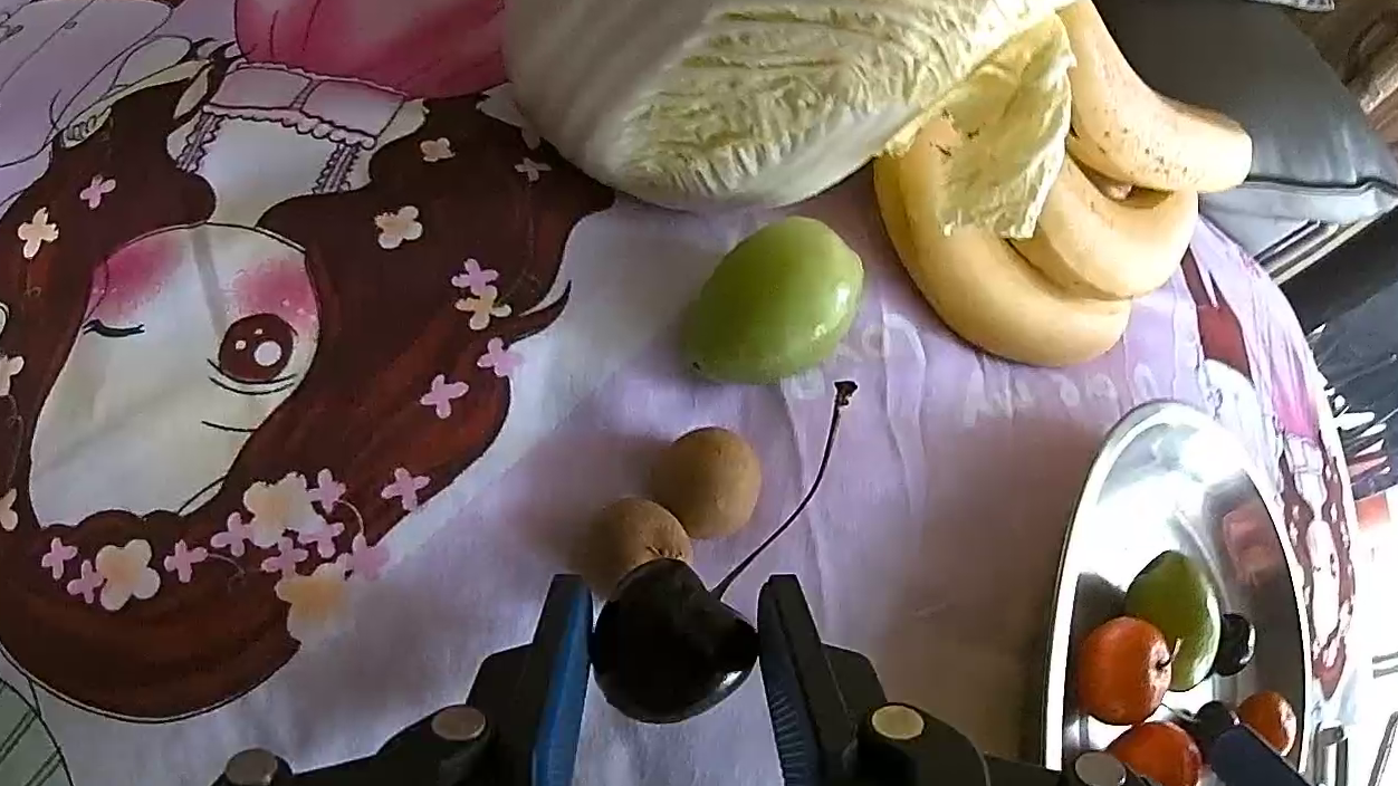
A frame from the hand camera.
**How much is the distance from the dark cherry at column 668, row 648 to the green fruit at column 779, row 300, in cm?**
Around 9.1cm, point to point.

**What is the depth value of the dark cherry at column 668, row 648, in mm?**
The camera is 115mm from the dark cherry at column 668, row 648.

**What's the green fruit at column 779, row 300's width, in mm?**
roughly 37mm

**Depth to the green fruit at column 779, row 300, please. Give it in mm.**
Around 167mm.

